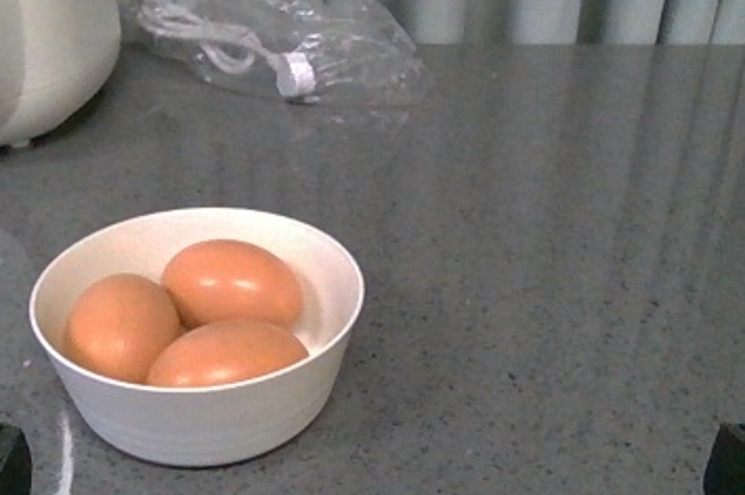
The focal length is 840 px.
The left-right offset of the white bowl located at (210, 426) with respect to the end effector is 1.2 in left.
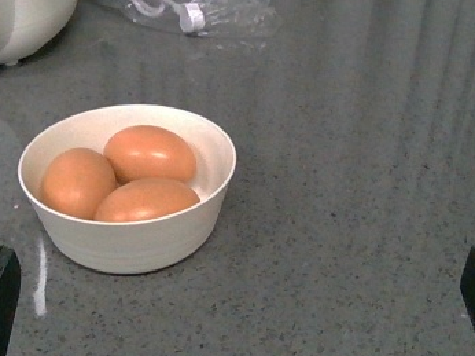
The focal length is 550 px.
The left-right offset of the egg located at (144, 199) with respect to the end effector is 1.2 in left.
